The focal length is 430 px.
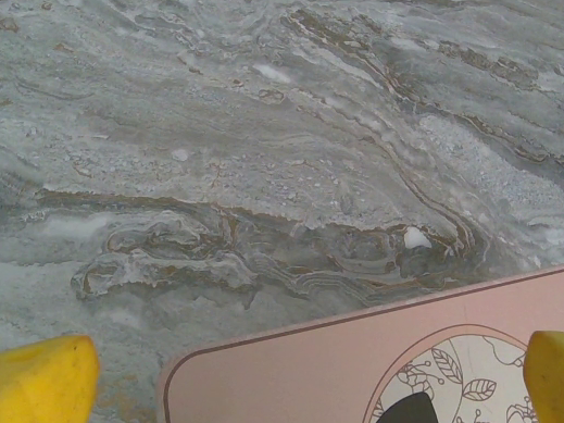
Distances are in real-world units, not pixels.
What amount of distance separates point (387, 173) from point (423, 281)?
0.292 feet

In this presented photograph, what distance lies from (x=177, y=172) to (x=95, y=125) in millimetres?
66

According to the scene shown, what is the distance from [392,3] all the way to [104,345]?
1.391ft

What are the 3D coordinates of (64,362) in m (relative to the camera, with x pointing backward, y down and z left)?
(-0.086, 0.029, 0.042)

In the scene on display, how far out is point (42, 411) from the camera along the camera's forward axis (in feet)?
0.262

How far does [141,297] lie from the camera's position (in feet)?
0.821

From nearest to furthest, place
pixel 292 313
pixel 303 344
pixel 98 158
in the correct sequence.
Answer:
pixel 303 344 < pixel 292 313 < pixel 98 158

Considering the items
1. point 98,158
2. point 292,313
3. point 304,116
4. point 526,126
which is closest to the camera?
point 292,313

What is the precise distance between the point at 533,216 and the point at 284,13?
28.9 cm

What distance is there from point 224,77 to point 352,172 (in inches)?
5.07

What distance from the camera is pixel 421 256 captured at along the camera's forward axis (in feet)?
0.998

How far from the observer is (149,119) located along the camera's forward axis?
1.015 feet

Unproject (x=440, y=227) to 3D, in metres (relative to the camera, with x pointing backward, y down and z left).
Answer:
(-0.320, 0.012, -0.121)

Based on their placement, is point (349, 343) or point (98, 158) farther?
point (98, 158)

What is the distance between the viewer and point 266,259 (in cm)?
27.8

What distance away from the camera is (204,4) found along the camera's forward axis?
0.380 m

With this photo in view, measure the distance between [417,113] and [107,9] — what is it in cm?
27.9

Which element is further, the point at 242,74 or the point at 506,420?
the point at 242,74

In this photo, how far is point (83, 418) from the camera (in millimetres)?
93

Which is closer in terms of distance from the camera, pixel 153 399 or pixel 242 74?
pixel 153 399

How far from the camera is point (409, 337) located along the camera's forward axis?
7.13 inches

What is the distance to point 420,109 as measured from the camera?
1.239 ft

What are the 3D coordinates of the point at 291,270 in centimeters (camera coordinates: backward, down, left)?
(-27.8, 3.8, -0.7)
